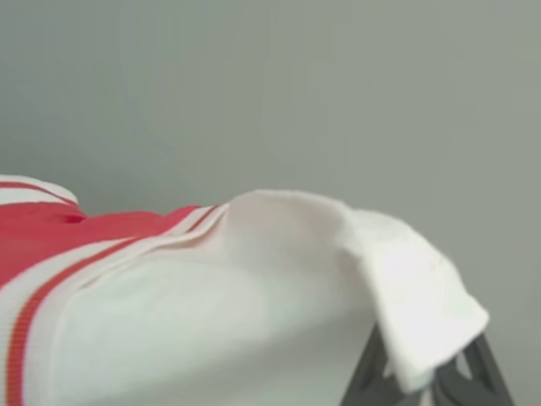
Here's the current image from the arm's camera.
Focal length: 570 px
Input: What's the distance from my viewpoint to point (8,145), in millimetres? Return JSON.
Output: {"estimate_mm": 711}
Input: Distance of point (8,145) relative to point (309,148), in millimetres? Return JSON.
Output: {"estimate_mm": 374}
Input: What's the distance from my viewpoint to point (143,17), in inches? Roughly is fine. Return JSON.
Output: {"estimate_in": 21}
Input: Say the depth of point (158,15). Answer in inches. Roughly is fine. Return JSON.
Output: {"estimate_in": 21}
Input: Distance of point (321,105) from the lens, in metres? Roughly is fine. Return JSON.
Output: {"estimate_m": 0.49}
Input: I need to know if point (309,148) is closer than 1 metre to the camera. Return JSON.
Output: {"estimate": true}
